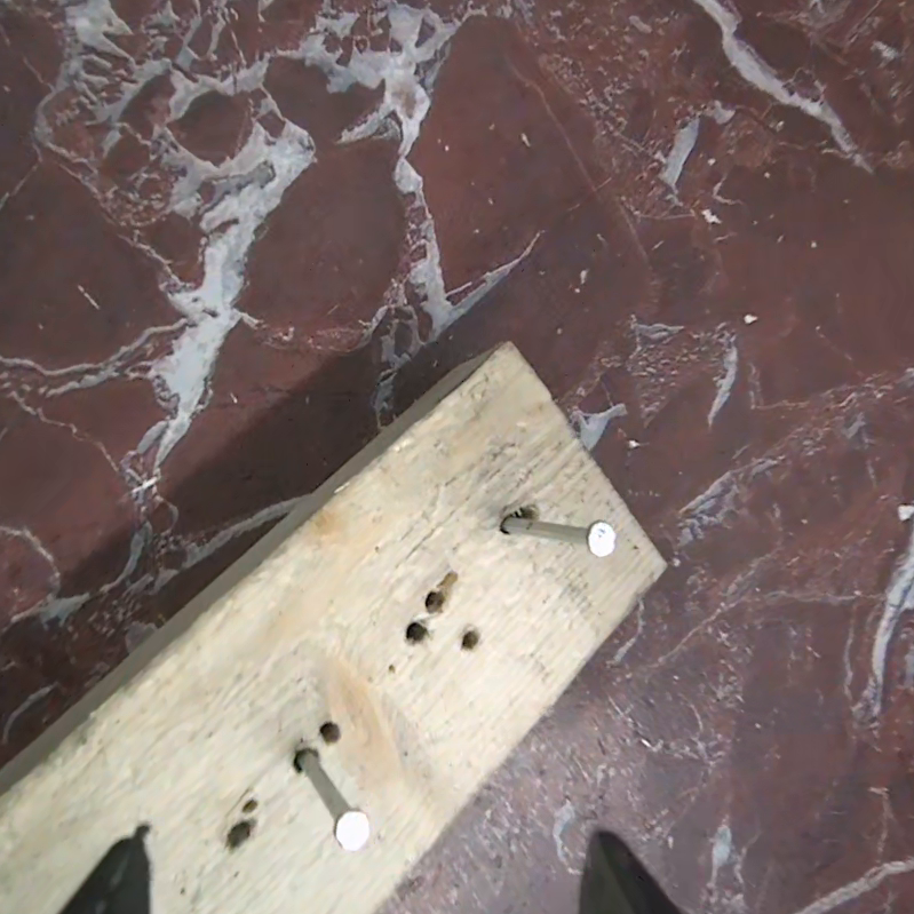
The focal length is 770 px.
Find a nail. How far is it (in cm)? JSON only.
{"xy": [598, 534], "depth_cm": 19.4}
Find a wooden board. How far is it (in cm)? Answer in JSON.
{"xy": [286, 653], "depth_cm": 18.8}
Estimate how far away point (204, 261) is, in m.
0.235
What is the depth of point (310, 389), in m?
0.240
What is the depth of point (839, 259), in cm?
32.1
